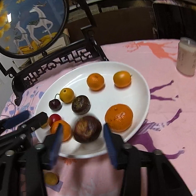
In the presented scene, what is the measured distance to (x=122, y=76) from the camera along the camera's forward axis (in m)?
0.220

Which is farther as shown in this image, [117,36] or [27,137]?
[117,36]

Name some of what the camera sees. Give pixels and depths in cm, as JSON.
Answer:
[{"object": "freed brown fruit", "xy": [87, 131], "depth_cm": 13.3}, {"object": "plate", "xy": [142, 89], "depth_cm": 19.3}]

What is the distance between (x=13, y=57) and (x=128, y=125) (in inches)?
16.09

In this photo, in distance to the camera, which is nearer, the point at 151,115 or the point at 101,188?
the point at 101,188

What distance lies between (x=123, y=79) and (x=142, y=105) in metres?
0.073

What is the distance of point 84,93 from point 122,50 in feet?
0.800

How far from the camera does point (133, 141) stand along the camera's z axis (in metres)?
0.159

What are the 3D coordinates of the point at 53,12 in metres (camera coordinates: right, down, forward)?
(-0.127, -0.273, 0.235)

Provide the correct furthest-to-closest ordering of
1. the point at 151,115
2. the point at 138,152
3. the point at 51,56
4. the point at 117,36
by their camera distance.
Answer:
the point at 117,36
the point at 51,56
the point at 151,115
the point at 138,152

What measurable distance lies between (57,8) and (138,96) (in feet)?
1.123

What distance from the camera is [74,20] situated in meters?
0.836

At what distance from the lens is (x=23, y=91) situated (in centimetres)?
38.4

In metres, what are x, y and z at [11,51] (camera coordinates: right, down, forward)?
(-0.298, -0.171, 0.259)

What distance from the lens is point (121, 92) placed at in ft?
0.758

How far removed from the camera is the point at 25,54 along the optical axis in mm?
287

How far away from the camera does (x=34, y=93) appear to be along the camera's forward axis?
33.6cm

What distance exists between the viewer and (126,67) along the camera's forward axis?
0.800ft
